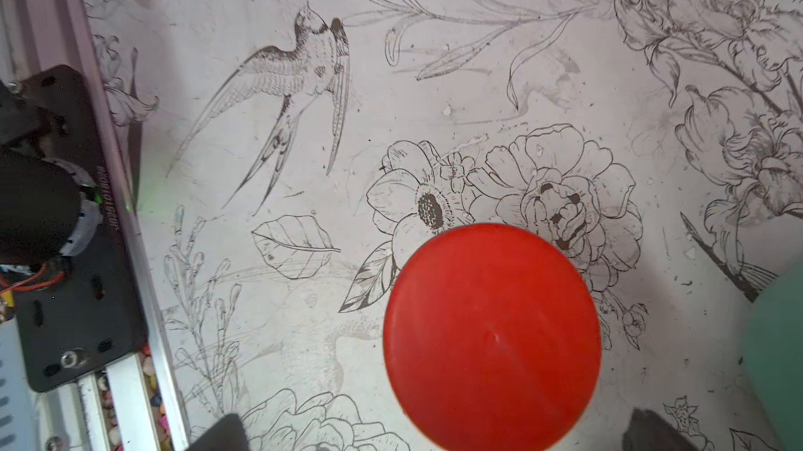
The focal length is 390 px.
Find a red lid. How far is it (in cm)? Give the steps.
Position in the image: (490, 316)
Edge pixels: (383, 342), (599, 342)
Size in the image = 599 - 383 = 216 px
Physical size ≈ 6.3 cm
Distance from the camera = focal length × physical size / size in the image = 390 × 6.3 / 216 = 11.4 cm
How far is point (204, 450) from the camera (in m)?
0.081
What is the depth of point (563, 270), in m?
0.117
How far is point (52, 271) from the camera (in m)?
0.245
